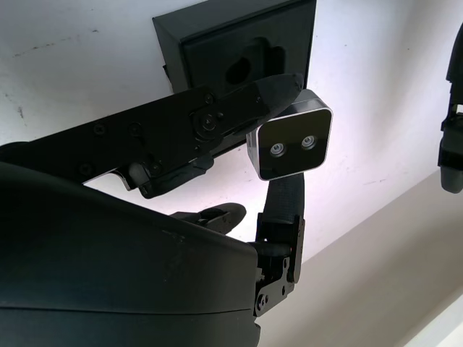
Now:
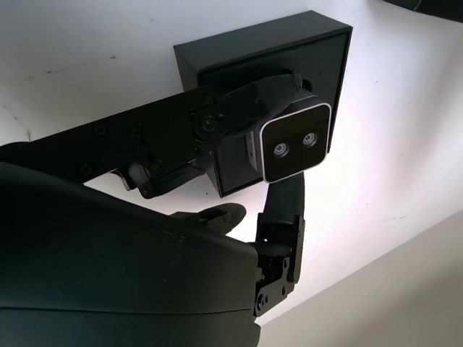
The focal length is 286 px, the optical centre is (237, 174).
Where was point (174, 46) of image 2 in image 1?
[153, 18]
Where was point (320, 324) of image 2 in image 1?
[310, 287]
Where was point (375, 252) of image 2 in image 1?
[359, 216]
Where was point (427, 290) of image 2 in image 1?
[408, 248]
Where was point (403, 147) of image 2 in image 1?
[378, 111]
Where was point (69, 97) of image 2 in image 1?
[57, 73]
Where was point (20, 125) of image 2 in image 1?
[11, 102]
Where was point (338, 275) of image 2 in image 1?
[325, 239]
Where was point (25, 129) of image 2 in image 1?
[17, 106]
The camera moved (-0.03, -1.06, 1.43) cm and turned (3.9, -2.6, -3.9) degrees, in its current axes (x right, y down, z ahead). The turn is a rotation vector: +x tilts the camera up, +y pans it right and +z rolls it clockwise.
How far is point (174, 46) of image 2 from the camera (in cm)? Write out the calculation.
Match in image 1: (153, 18)
Lens distortion: small
With the camera's turn undone = (153, 18) rotated by (-3.9, 2.6, 3.9) degrees = (179, 39)
Parallax in y = 39 − 46 = -7 px, too small to triangulate
Depth ≈ 15.0 cm
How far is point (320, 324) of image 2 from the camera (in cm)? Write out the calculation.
Match in image 1: (310, 287)
Lens distortion: small
With the camera's turn undone = (310, 287) rotated by (-3.9, 2.6, 3.9) degrees = (318, 317)
Parallax in y = 317 − 324 = -7 px, too small to triangulate
Depth ≈ 64.0 cm
